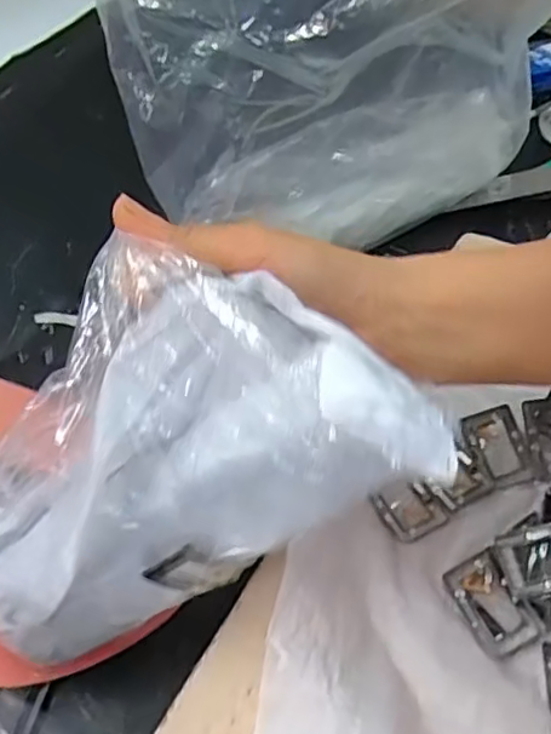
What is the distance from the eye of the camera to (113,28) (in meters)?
0.369

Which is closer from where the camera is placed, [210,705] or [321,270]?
[321,270]

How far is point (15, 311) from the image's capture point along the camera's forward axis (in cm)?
49.8

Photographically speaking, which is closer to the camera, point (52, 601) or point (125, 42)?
point (52, 601)

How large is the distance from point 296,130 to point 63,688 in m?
0.333

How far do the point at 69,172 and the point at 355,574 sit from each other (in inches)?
14.87

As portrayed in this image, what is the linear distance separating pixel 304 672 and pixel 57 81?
1.585 ft

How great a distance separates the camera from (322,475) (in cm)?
25.9

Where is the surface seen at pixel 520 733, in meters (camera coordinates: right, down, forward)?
(0.101, 0.152, 0.306)

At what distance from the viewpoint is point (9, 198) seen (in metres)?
0.518

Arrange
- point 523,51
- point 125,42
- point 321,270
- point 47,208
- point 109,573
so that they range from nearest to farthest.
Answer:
point 321,270 → point 109,573 → point 125,42 → point 523,51 → point 47,208

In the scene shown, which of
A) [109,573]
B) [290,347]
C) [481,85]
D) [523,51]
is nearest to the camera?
[290,347]

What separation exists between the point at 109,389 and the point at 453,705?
20.0 cm

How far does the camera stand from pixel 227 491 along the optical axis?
27.4cm

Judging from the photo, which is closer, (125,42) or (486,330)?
(486,330)

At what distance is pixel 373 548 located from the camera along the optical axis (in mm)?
352

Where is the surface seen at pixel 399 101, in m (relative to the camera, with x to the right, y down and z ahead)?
(0.078, -0.169, 0.441)

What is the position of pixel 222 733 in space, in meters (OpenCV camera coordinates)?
(-0.023, 0.158, 0.316)

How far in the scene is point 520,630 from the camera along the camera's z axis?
329 mm

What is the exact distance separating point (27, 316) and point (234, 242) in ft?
0.925

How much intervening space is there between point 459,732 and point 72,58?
21.60 inches

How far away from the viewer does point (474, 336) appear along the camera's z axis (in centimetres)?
29.7

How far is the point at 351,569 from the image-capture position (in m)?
0.344
